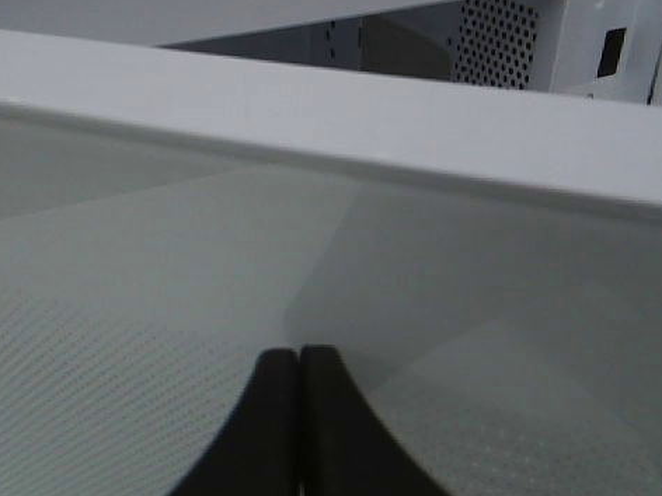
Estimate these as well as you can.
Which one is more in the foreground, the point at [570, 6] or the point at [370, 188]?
The nearer to the camera, of the point at [570, 6] and the point at [370, 188], is the point at [370, 188].

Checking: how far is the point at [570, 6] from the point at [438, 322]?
Measured in 3D, the distance from the point at [570, 6] to the point at [438, 322] is 11.5 in.

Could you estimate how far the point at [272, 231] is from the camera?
Looking through the camera, the point at [272, 231] is about 4.5 in away.

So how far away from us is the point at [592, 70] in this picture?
The point at [592, 70] sits 15.2 in from the camera.

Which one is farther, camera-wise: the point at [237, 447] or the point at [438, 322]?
Between the point at [237, 447] and the point at [438, 322], the one lying at greater depth is the point at [438, 322].

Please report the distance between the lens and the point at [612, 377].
Relative to the camera, the point at [612, 377] sits at a depth of 4.3 in.

